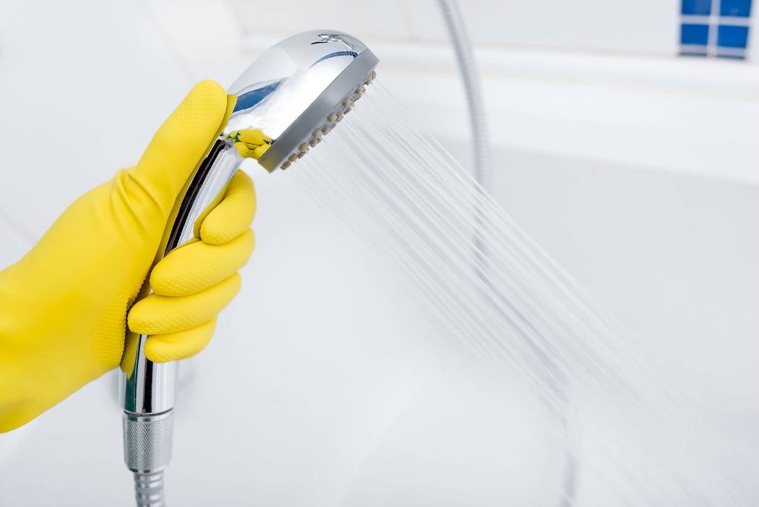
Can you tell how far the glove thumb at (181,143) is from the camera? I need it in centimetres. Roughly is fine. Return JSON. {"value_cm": 53}
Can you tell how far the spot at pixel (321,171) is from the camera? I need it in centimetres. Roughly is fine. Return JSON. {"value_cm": 58}
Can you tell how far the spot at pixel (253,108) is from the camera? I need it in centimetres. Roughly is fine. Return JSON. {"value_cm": 51}
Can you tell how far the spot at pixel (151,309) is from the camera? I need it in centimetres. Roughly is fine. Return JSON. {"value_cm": 55}
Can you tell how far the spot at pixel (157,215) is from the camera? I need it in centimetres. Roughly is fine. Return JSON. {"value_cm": 55}
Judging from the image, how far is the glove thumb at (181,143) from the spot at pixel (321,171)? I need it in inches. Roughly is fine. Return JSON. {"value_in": 3}
